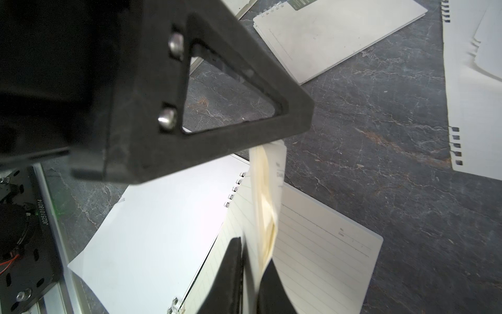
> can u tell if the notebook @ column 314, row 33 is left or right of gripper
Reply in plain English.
To center on the notebook @ column 314, row 33, the arm must translate right.
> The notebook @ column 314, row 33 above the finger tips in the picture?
Yes.
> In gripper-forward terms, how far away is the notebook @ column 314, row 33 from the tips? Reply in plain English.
The remaining forward travel before the fingers are even with the notebook @ column 314, row 33 is 27.7 cm.
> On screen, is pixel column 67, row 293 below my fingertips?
Yes.
